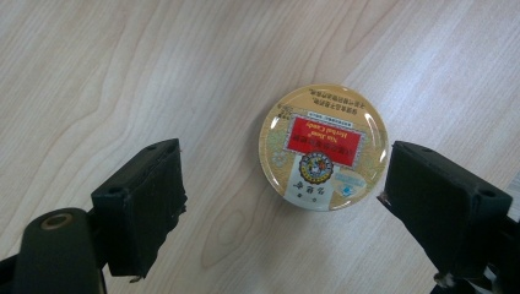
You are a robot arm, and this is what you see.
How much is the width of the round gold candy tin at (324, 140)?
6.8 centimeters.
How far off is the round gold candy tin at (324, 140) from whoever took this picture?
14.4 centimeters.
